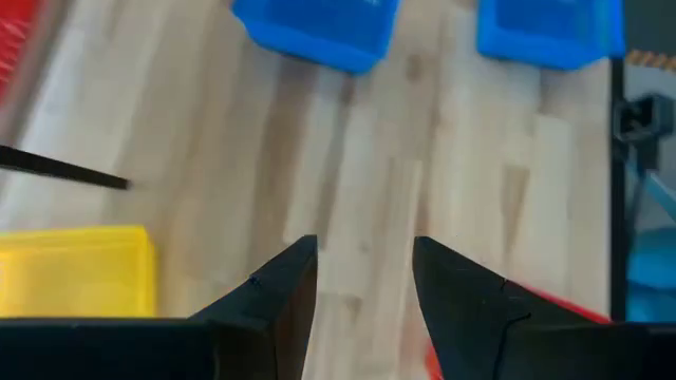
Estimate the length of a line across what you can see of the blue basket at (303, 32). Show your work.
Actual size ≈ 14.8 cm
Edges: (250, 36), (390, 36)
Size in the image = 390 − 250 = 140 px
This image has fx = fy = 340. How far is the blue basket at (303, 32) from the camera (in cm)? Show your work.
Distance = focal length × actual size / size in the image = 340 × 14.8 / 140 = 35.9 cm
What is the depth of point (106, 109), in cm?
34.9
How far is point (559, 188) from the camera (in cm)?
40.0
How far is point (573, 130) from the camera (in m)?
0.42
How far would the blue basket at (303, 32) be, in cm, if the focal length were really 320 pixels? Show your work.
Distance = focal length × actual size / size in the image = 320 × 14.8 / 140 = 33.8 cm
